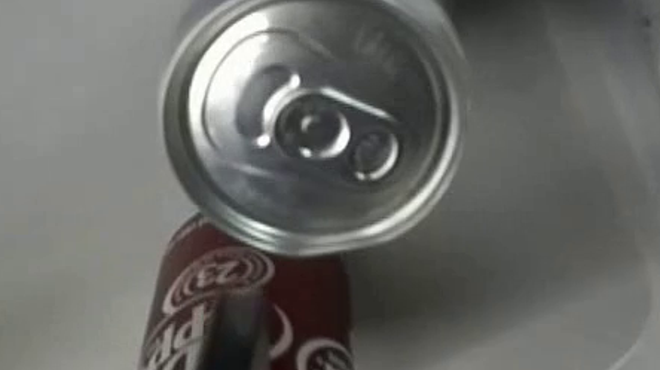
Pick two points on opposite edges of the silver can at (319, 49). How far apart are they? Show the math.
Real size ≈ 4.7 cm
Endpoints: (189, 10), (465, 94)
Size in pixels = √((465 - 189)² + (94 - 10)²) = 288 px
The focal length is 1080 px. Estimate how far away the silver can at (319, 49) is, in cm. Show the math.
Depth = focal length · real size / size in pixels = 1080 · 4.7 / 288 = 17.6 cm
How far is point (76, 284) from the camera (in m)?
0.333
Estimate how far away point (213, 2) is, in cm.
17.4
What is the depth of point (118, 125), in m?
0.305
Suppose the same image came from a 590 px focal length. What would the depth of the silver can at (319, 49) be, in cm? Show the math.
Depth = focal length · real size / size in pixels = 590 · 4.7 / 288 = 9.6 cm
